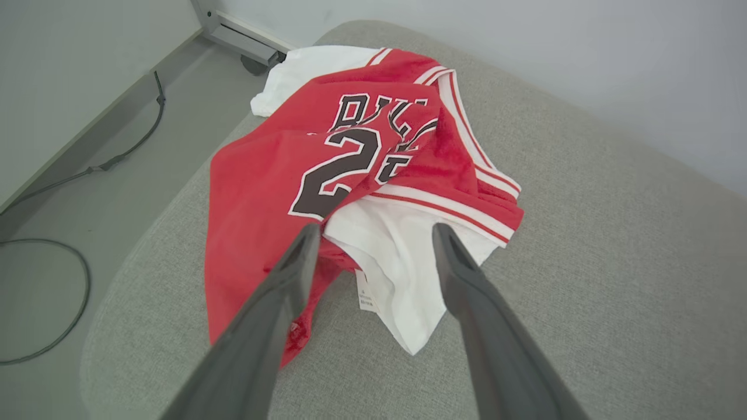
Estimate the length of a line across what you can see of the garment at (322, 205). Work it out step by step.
True span ≈ 23.9 cm
Edges: (210, 205), (516, 205)
Apparent span = 516 − 210 = 306 px
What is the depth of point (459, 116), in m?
0.277
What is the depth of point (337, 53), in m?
0.304
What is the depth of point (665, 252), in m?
0.251
